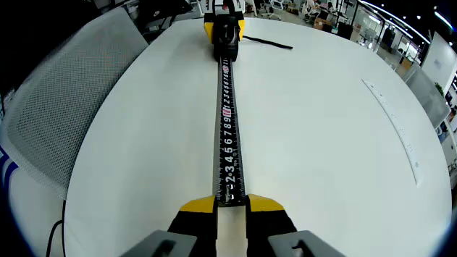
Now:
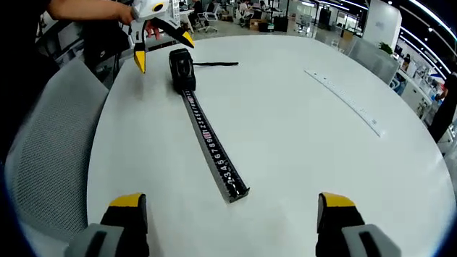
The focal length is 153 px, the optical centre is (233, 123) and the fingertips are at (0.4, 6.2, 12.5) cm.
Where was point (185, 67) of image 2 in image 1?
[227, 33]
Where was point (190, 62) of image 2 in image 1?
[235, 30]
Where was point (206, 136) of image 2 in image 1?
[226, 113]
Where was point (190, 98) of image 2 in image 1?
[225, 68]
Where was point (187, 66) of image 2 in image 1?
[231, 33]
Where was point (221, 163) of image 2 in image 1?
[228, 151]
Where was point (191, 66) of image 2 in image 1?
[236, 35]
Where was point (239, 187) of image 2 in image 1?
[237, 191]
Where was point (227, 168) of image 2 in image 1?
[233, 160]
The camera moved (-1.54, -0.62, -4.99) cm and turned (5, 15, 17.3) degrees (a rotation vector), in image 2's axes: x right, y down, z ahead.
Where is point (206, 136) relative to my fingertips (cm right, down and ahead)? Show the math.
Same point in image 1: (226, 113)
Lens distortion: small
Without the rotation = (226, 113) rotated by (-5, -15, -17.3) degrees = (184, 135)
Parallax in x = 184 - 206 = -22 px
Pixels from centre = 184 - 233 = -49 px
Depth = (focal length * move right - pixels from centre * move ahead) / parallax = (153 * (-1.54) - (-49) * (-4.99)) / (-22) = (-235.62 - 244.51) / (-22) = -480.13 / (-22) = 21.8 cm
Right of the camera = (x - centre x) * depth / focal length = (206 - 233) * 21.8 / 153 = -3.8 cm
Down from the camera = (y - centre y) * depth / focal length = (136 - 123) * 21.8 / 153 = 1.9 cm
From the fingertips = (right, down, depth) - fingertips = (-3.8, 1.9, 21.8) - (0.4, 6.2, 12.5) = (-4.2, -4.3, 9.3) cm
Between the fingers? no
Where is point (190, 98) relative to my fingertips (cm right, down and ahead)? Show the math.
Same point in image 1: (225, 68)
Lens distortion: small
Without the rotation = (225, 68) rotated by (-5, -15, -17.3) degrees = (170, 91)
Parallax in x = 170 - 190 = -20 px
Pixels from centre = 170 - 233 = -63 px
Depth = (focal length * move right - pixels from centre * move ahead) / parallax = (153 * (-1.54) - (-63) * (-4.99)) / (-20) = (-235.62 - 314.37) / (-20) = -549.99 / (-20) = 27.5 cm
Right of the camera: about -8.1 cm
Down from the camera: about -4.6 cm
From the fingertips = (right, down, depth) - fingertips = (-8.1, -4.6, 27.5) - (0.4, 6.2, 12.5) = (-8.5, -10.8, 15.0) cm
Between the fingers? no
